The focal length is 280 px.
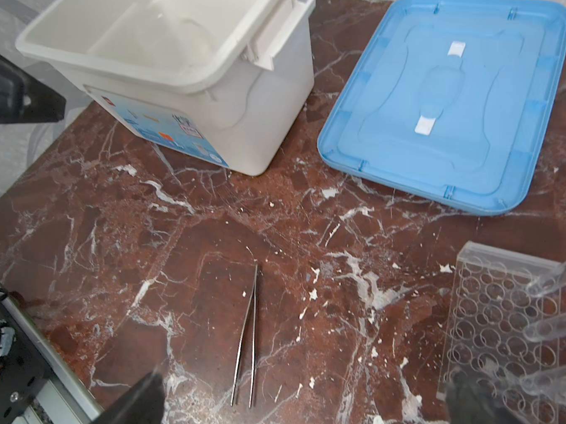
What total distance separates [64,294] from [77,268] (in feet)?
0.117

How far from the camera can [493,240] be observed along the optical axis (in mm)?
283

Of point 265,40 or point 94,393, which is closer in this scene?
point 265,40

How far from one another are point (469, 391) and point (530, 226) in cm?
29.1

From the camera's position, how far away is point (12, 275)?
454 millimetres

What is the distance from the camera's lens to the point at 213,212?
0.401 metres

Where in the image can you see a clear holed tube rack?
(497,331)

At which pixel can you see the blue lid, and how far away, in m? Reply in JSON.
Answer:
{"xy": [445, 101], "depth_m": 0.369}

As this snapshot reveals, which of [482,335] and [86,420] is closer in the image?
[482,335]

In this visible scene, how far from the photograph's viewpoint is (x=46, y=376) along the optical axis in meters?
0.353

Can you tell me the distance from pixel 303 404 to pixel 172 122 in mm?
309

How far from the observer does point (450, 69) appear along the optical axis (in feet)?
1.277

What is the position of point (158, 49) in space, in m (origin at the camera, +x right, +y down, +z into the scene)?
(-0.212, -0.261, 0.513)

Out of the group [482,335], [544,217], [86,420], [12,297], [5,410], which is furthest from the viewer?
[12,297]

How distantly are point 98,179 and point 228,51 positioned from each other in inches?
14.55

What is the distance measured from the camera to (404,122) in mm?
372

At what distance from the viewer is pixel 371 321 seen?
0.926 ft

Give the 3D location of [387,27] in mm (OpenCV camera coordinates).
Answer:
(170, -279, 458)

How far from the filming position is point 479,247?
0.250 meters
